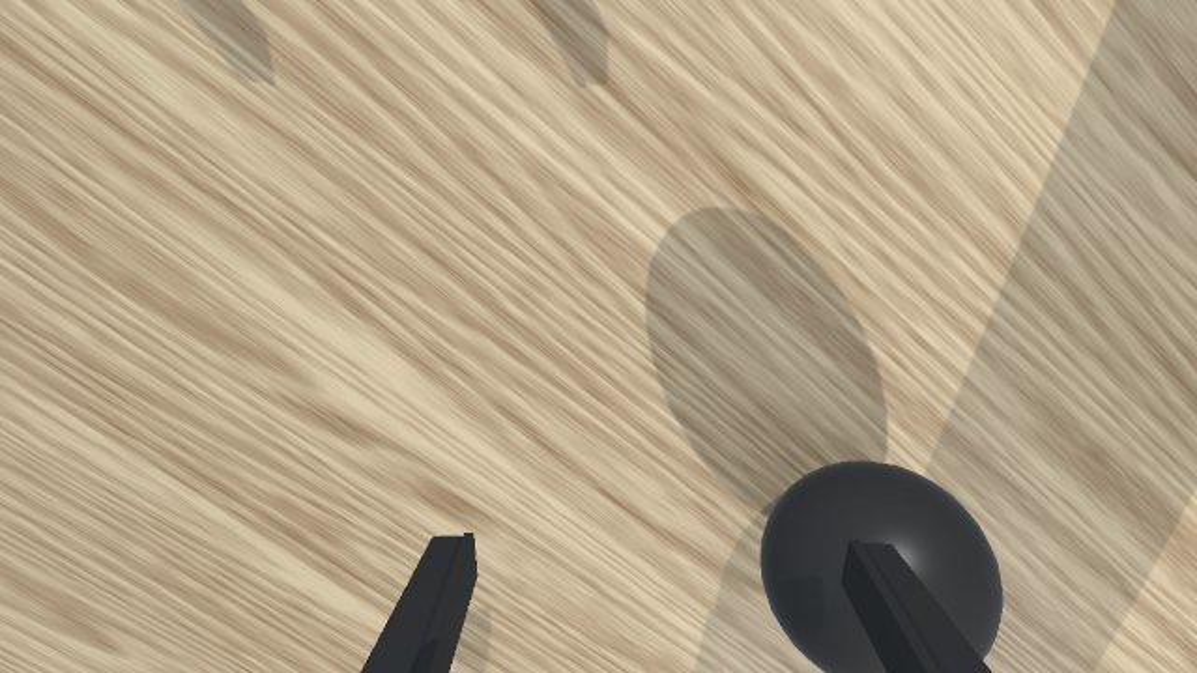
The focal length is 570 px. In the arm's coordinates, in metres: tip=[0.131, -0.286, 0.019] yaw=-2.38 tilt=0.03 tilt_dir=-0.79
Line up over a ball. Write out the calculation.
Ball: at (883, 516)
Spot straight below the gripper: (641, 411)
Error right in the image ≈ 0.064 m
Error up in the image ≈ -0.008 m
Image right, in the arm's axes = (cos(yaw), sin(yaw)) = (cos(-2.38), sin(-2.38)) = (-0.724, -0.690)
Image up, in the arm's axes = (-sin(yaw), cos(yaw)) = (0.690, -0.724)
Move = error right × image right + error up × image up = 0.064 × (-0.724, -0.690) + (-0.008) × (0.690, -0.724) = (-0.052, -0.038) m
Goal = tip + move = (0.131, -0.286) + (-0.052, -0.038) = (0.079, -0.324) m
Length of the move = √((-0.052)² + (-0.038)²) = 0.064 m
Lined up before the move (within 0.02 m)? 0.064 ≥ 0.02, so no
